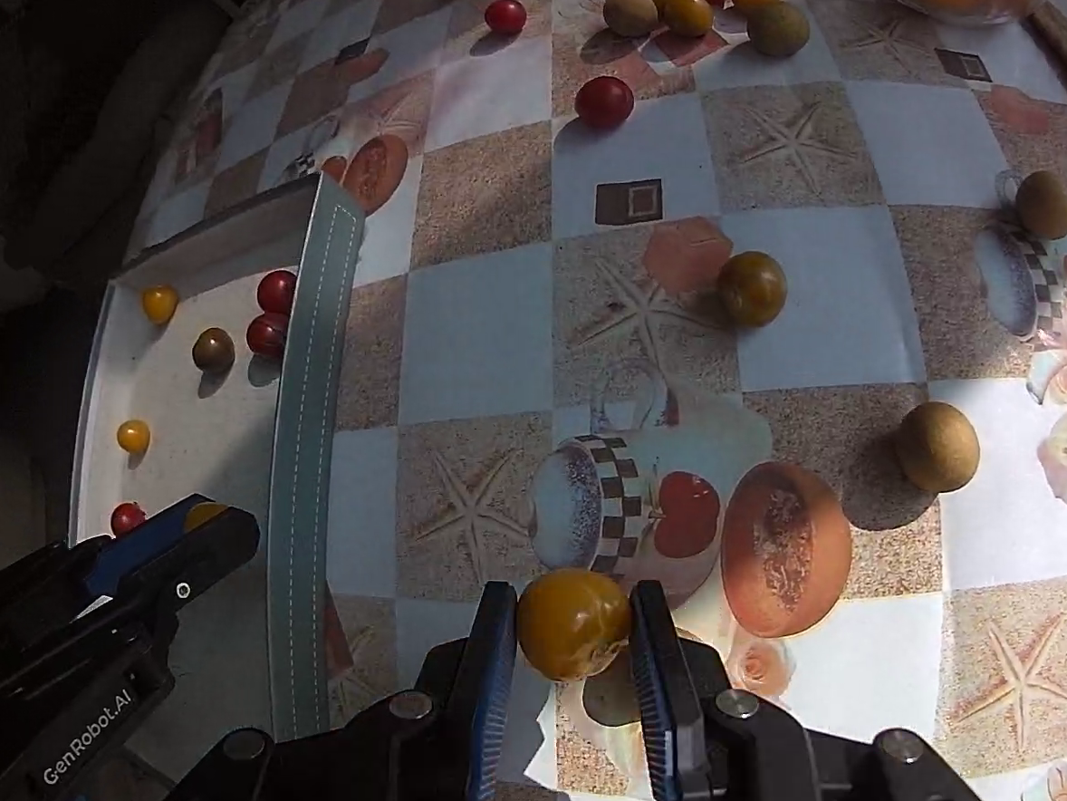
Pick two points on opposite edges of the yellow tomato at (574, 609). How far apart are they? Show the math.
Physical span ≈ 2.3 cm
Edges: (574, 569), (574, 679)
Apparent span = 679 − 569 = 110 px
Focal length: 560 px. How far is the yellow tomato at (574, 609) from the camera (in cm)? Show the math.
Depth = focal length × physical span ÷ apparent span = 560 × 2.3 ÷ 110 = 11.7 cm
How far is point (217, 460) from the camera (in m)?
0.237
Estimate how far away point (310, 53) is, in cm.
29.0
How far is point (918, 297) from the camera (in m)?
0.154
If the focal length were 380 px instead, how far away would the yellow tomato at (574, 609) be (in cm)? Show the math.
Depth = focal length × physical span ÷ apparent span = 380 × 2.3 ÷ 110 = 7.9 cm
